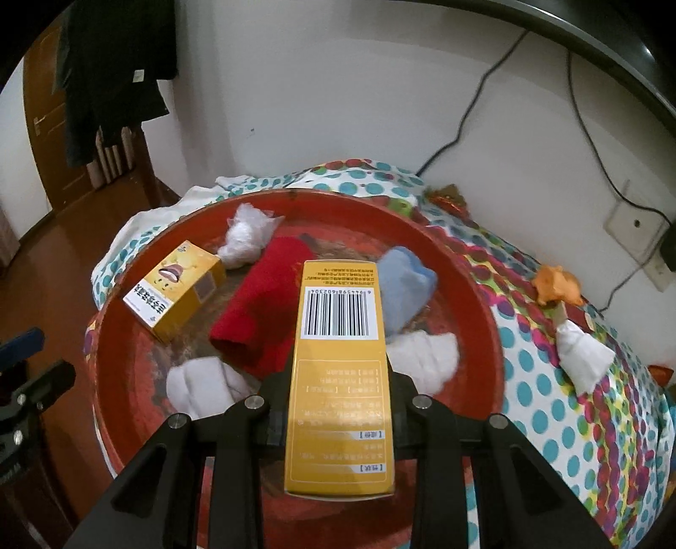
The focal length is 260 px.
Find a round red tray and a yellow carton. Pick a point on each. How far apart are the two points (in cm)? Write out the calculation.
Round red tray: pixel (130, 368), depth ~ 15.6 cm
Yellow carton: pixel (339, 433), depth ~ 6.2 cm
Difference across the image ~ 17.4 cm
Depth difference = 15.6 - 6.2 = 9.4 cm
Straight-line distance = sqrt(difference across the image**2 + depth difference**2) = sqrt(17.4**2 + 9.4**2) = 19.8 cm
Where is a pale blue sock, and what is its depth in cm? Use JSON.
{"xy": [407, 283], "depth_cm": 19.2}
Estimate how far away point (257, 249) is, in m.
0.229
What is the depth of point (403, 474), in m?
0.138
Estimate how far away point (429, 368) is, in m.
0.160
